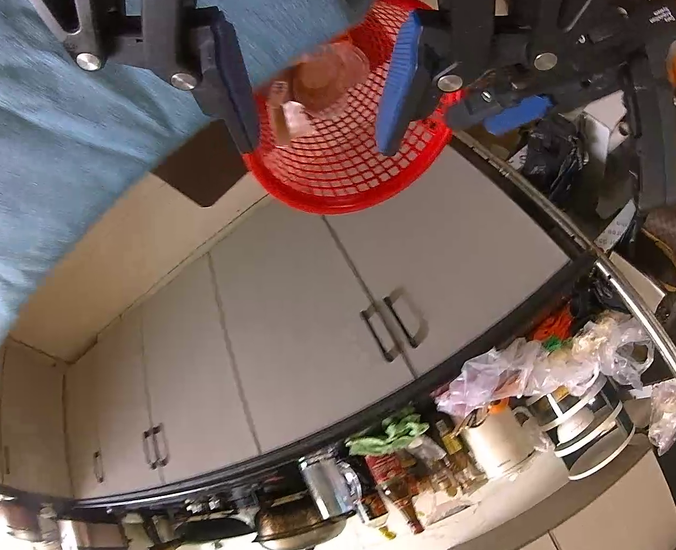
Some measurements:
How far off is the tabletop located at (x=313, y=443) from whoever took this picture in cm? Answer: 63.6 cm.
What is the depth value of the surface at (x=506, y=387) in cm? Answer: 53.7 cm.
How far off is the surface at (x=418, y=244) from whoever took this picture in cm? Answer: 72.5 cm.
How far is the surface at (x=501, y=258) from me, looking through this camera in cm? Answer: 62.2 cm.
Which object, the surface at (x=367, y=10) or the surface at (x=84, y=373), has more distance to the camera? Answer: The surface at (x=84, y=373).
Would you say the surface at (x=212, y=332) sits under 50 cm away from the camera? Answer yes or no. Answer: No.
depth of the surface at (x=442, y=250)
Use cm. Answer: 69.4 cm.
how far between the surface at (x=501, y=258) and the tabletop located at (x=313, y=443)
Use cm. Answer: 54.2 cm.
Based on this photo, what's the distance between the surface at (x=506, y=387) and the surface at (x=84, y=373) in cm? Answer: 157.8 cm.
